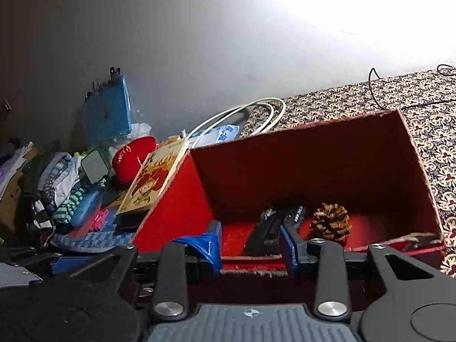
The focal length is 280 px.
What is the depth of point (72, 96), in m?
0.91
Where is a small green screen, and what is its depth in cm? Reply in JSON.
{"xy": [272, 229], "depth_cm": 35.0}
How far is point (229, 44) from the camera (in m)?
0.67
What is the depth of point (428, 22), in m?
0.49
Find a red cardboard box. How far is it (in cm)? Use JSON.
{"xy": [420, 178], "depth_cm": 20.6}
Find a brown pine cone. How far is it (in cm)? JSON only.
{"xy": [331, 222], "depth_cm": 31.1}
